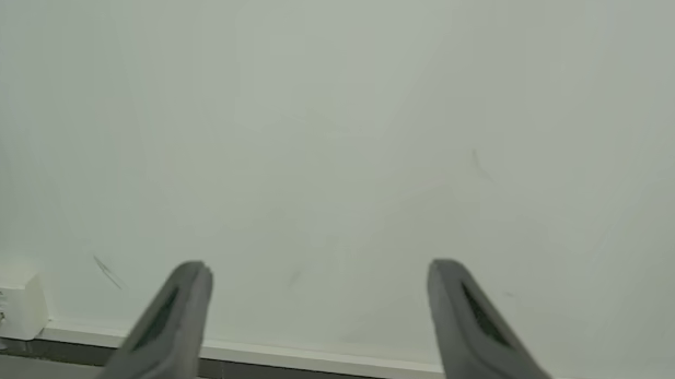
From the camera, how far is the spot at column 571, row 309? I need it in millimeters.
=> 682 millimeters.
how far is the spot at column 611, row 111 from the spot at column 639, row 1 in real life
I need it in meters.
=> 0.108 meters.
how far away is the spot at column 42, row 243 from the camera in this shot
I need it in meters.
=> 0.699 meters.
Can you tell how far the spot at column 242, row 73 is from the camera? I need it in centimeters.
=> 59.1 centimeters.
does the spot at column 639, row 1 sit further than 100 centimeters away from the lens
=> No.
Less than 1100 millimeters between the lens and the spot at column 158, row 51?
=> Yes.
